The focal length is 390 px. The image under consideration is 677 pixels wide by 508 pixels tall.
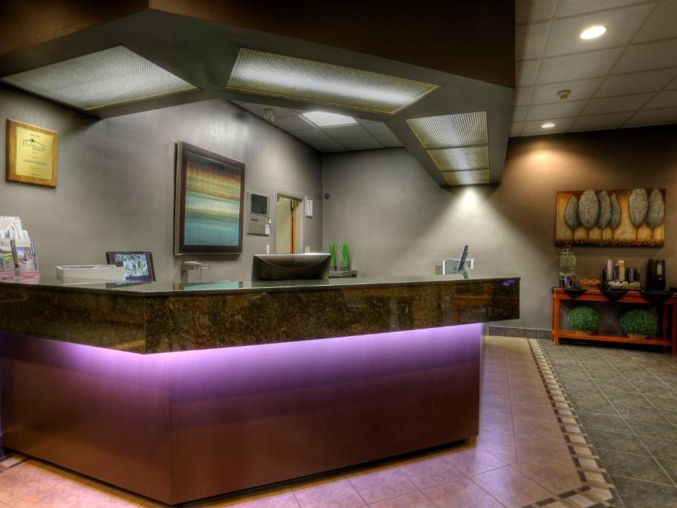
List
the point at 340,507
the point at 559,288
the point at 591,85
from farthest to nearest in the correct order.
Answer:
the point at 559,288
the point at 591,85
the point at 340,507

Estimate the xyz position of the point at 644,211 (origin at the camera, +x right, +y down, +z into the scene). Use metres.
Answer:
(4.37, -0.61, 5.68)

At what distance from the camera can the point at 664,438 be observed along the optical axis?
2.81 m

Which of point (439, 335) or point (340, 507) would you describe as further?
point (439, 335)

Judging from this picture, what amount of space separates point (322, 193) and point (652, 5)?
5.25 metres

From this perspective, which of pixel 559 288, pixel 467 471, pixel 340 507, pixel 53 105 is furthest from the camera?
pixel 559 288

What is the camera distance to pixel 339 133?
617 cm

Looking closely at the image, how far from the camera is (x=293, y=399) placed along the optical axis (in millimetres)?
2123

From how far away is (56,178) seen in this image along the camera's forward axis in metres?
2.80

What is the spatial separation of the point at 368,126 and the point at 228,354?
182 inches

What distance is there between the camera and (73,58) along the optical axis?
7.02 feet

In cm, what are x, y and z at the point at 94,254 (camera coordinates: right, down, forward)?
(-194, 0, 310)

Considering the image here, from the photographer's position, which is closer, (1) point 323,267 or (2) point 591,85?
(1) point 323,267

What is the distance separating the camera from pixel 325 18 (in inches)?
78.9

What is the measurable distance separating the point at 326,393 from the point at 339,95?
1.96m

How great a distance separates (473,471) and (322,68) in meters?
2.52

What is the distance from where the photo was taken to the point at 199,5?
5.67 ft

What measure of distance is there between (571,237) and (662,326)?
164 centimetres

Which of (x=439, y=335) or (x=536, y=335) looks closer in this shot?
(x=439, y=335)

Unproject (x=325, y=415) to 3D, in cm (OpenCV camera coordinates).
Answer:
(-7, 90, 219)

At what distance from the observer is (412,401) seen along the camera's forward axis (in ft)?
7.94

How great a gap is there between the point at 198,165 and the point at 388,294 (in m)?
2.93

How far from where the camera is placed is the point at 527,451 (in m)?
2.60
